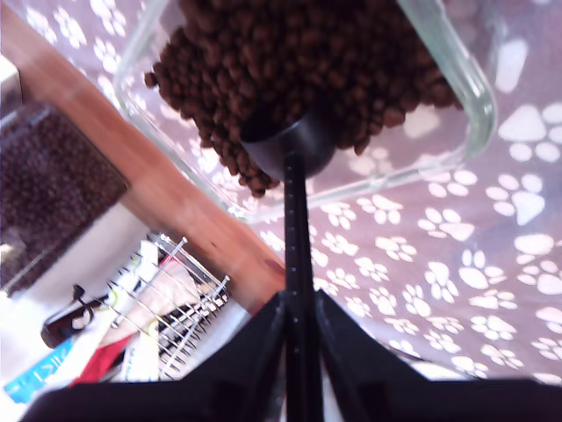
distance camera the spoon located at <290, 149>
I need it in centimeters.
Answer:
17.3 cm
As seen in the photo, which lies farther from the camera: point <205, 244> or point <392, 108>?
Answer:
point <205, 244>
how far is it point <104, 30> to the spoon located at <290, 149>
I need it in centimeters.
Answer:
22.0 cm
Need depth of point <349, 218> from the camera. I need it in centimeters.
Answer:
31.0 cm
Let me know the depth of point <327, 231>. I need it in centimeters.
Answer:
34.1 cm
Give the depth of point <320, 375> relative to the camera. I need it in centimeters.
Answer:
10.5 cm
